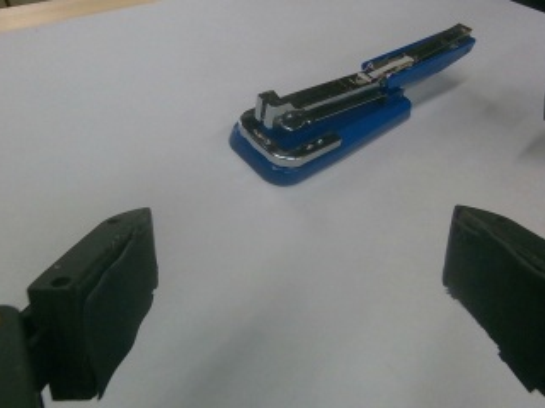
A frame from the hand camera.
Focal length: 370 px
Prompt: Assess if point (501, 72) is at a larger distance from the camera than the stapler at (346, 102).
1: Yes 2: No
Response: 1

Prompt: Tell me the distance from the camera to point (206, 247).
1: 182 mm 2: 324 mm
Response: 1

Prompt: From the camera, how far is point (365, 252)?
1: 58 mm 2: 191 mm 3: 105 mm
Response: 2

Prompt: Is point (292, 238) in excess of 300 mm from the lens?
1: No 2: Yes
Response: 1

Prompt: What distance separates point (302, 354) from the camera?
1: 153 mm 2: 260 mm 3: 750 mm 4: 442 mm
Response: 1

Prompt: Point (324, 260) — depth?
1: 351 mm 2: 1260 mm 3: 665 mm 4: 185 mm
Response: 4

Prompt: I want to know how far point (329, 162) is from the camera.
1: 142 mm 2: 228 mm
Response: 2

